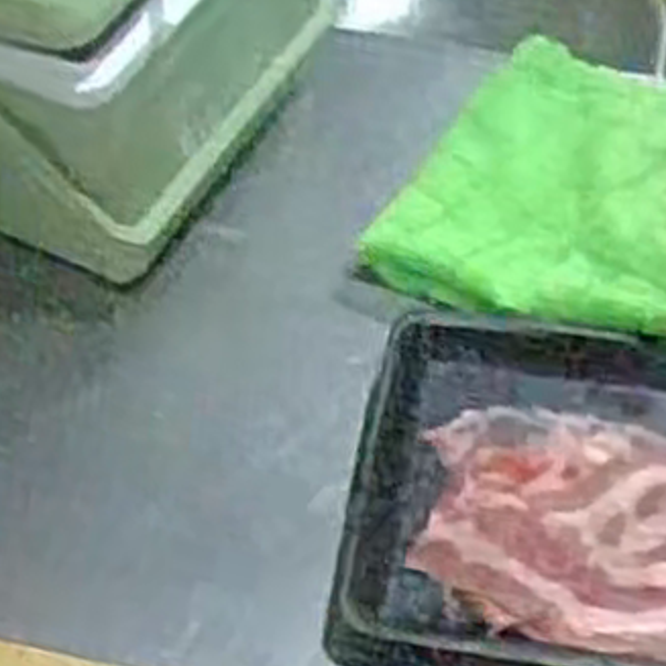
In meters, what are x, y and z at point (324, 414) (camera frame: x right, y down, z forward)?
(-0.004, 0.036, 0.722)

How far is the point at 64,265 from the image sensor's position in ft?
2.434

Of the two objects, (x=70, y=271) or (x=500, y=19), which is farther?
(x=500, y=19)

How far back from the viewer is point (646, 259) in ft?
2.352

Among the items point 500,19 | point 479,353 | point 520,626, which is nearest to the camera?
point 520,626

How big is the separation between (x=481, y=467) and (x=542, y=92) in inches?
8.79

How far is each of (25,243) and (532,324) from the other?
233mm

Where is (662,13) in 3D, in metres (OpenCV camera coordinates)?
(0.265, -0.256, 1.308)

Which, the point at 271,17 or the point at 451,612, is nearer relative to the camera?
the point at 451,612

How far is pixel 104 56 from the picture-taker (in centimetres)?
65.0

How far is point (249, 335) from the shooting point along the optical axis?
74.0 centimetres

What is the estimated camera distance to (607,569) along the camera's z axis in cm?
62.9

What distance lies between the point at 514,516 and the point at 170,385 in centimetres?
17.7

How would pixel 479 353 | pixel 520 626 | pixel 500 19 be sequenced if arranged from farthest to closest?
pixel 500 19 → pixel 479 353 → pixel 520 626

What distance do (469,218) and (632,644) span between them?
0.220m

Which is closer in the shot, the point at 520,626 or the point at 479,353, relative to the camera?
the point at 520,626

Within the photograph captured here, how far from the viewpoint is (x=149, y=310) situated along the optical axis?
739 mm

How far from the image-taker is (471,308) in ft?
2.309

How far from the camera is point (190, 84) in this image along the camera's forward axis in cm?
72.5

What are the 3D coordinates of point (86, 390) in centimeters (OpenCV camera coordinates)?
(-11.0, 2.6, 72.8)

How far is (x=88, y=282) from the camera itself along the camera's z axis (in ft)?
2.429

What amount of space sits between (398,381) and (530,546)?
0.095 meters

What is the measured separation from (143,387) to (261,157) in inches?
4.92
